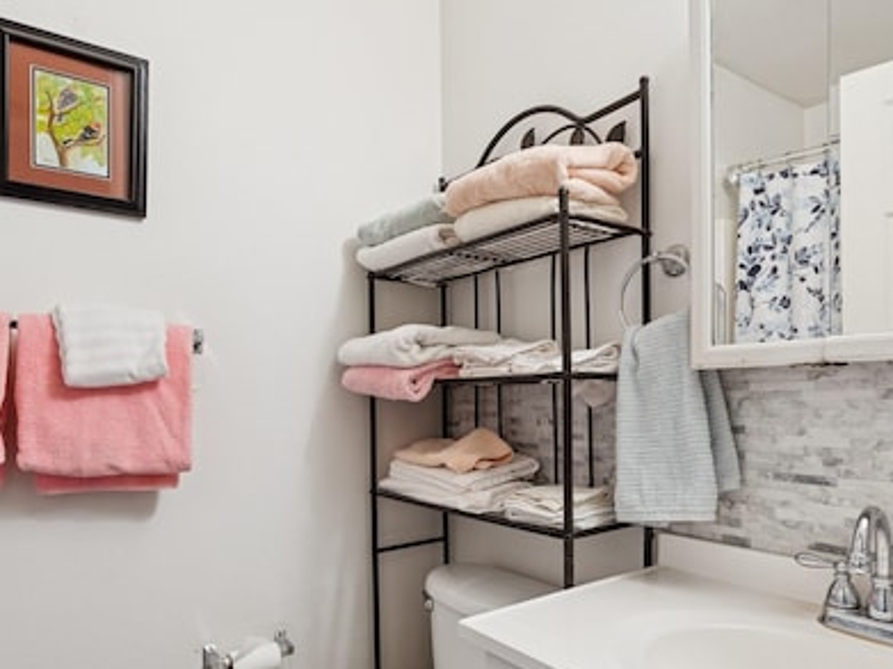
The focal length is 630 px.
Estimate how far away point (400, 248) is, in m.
1.370
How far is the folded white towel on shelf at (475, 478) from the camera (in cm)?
134.9
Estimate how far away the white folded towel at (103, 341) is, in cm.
115.4
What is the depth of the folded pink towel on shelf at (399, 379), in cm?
134.1
